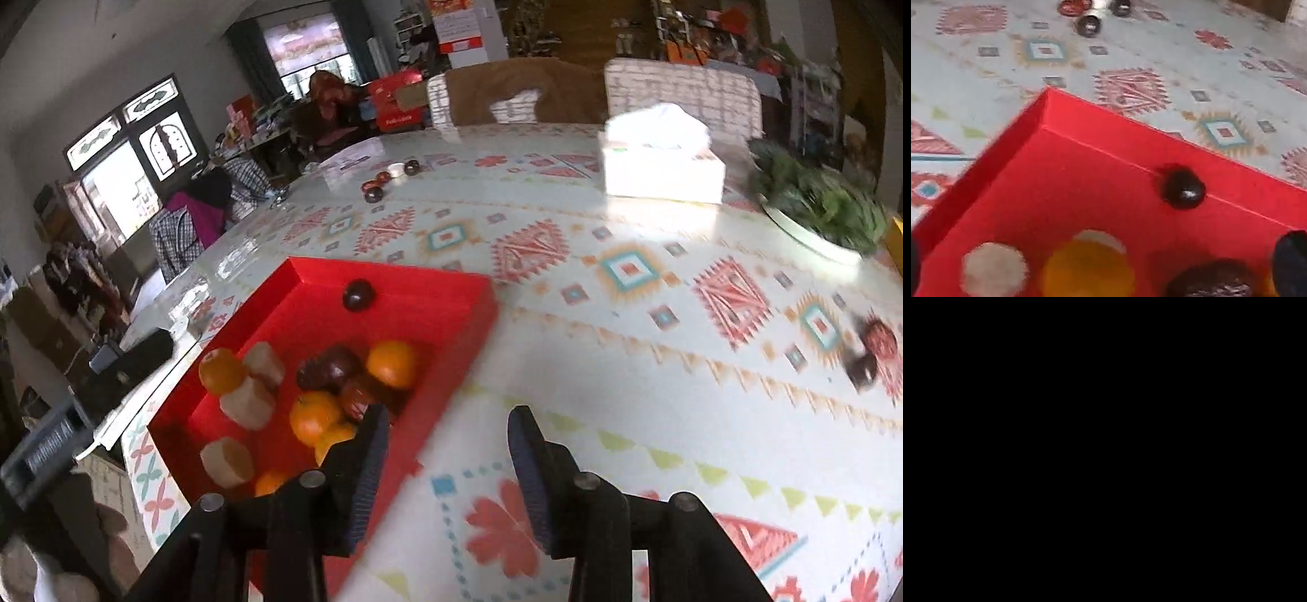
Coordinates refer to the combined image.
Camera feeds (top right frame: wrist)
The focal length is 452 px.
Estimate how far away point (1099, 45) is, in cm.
45.8
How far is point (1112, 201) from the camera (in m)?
0.273
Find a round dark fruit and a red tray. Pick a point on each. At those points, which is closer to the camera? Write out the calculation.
Round dark fruit: at (1182, 185), depth ≈ 27.1 cm
Red tray: at (1071, 118), depth ≈ 30.6 cm
Comparison: 27.1 < 30.6
Closer to the camera: round dark fruit
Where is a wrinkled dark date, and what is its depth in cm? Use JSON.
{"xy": [1208, 290], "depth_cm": 20.3}
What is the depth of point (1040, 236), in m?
0.237
